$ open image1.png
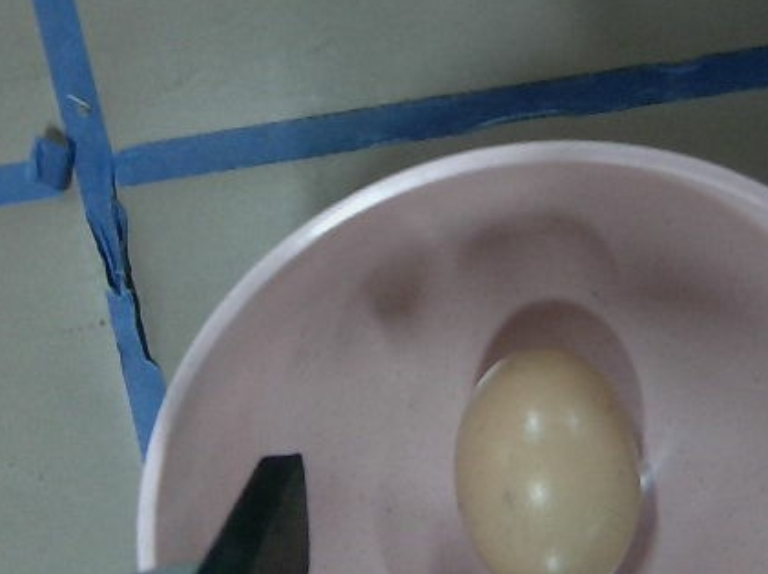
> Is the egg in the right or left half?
right
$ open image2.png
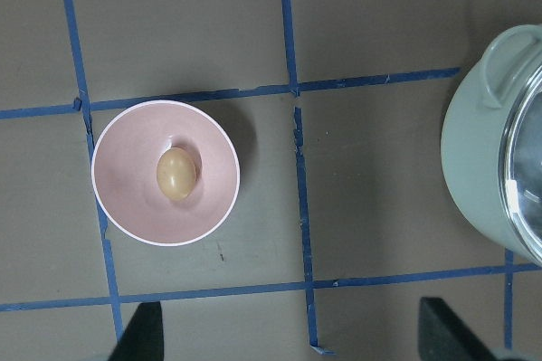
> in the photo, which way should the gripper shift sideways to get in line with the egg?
left
